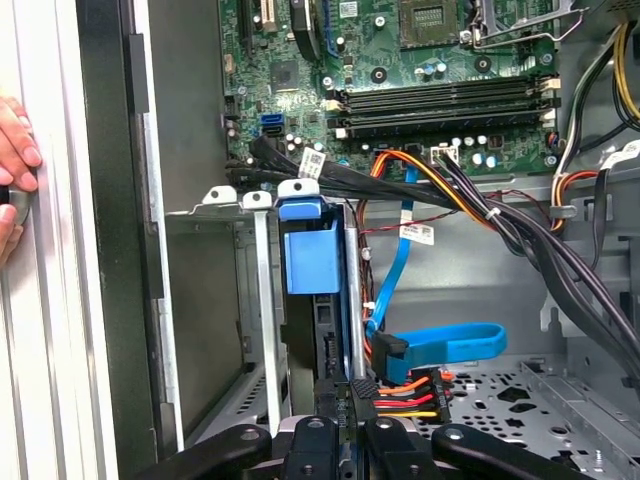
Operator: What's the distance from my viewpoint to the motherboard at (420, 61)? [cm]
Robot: ~29.2 cm
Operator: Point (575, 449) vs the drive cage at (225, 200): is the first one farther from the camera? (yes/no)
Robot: Yes
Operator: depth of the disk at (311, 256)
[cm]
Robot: ~16.6 cm
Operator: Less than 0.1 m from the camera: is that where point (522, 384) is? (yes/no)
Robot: No
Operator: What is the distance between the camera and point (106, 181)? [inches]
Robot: ~6.2 in
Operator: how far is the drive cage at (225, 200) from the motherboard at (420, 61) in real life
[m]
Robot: ~0.205 m
